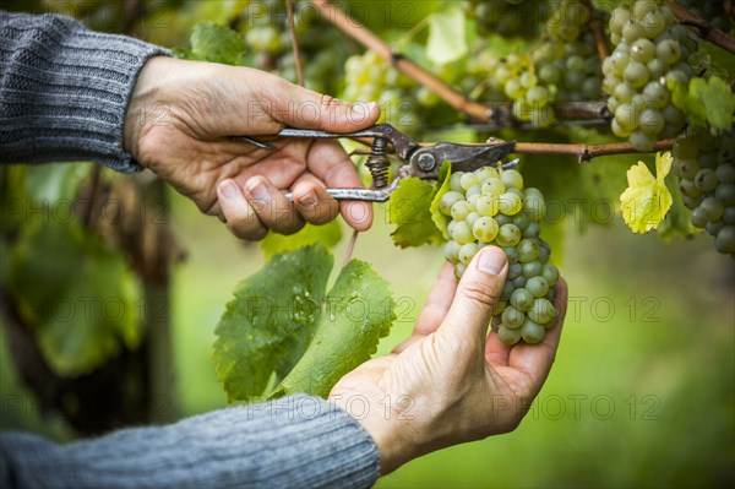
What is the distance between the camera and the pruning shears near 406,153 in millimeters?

773

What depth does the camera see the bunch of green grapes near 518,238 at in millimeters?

713

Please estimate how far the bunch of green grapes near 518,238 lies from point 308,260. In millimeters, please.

174

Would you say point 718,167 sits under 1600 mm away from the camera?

yes

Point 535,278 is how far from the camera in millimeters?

716

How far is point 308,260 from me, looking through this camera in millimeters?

831

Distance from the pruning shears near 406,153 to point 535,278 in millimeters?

121

